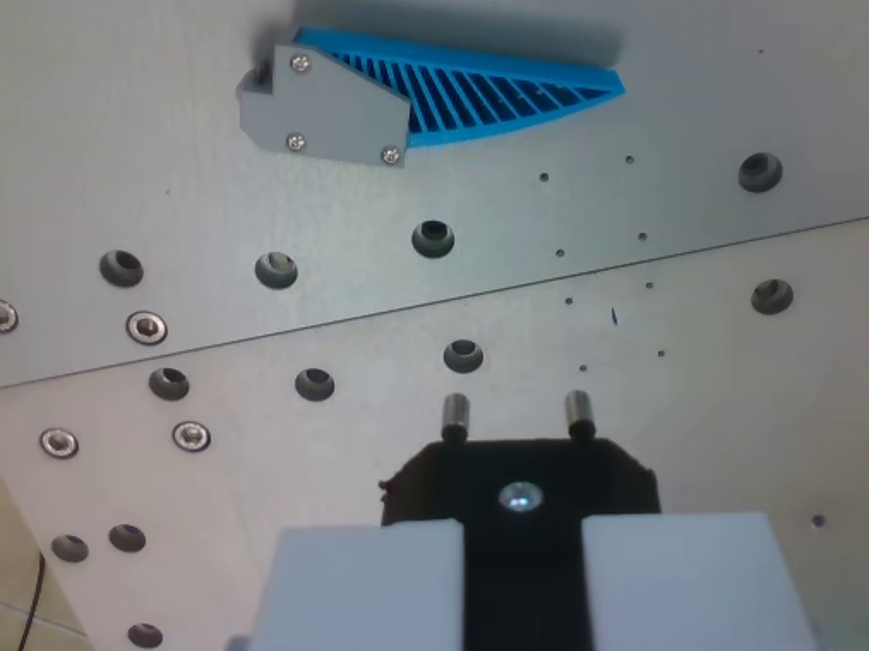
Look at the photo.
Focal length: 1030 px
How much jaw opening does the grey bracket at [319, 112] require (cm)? I'd estimate 3.8 cm.
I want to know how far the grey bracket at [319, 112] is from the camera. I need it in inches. 15.0 in.
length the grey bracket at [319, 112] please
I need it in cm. About 6.2 cm, I think.
